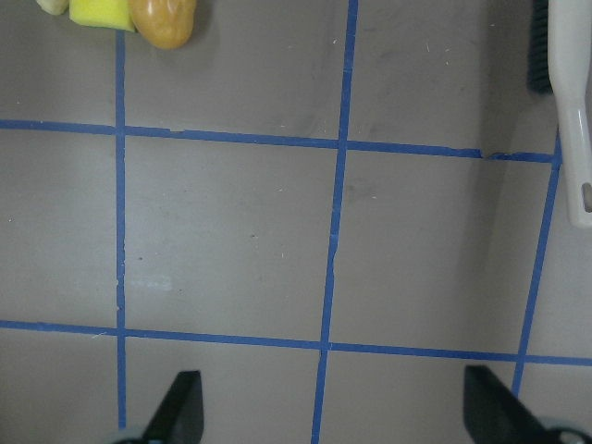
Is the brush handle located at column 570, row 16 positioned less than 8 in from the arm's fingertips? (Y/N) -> N
